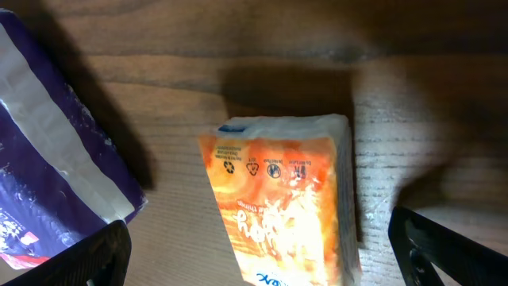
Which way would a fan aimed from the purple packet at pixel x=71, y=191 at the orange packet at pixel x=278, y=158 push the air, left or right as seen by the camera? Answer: right
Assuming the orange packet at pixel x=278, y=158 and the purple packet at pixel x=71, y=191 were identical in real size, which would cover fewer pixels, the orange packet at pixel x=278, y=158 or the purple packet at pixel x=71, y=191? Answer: the purple packet
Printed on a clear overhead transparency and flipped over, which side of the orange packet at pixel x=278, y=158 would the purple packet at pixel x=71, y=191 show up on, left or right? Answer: right
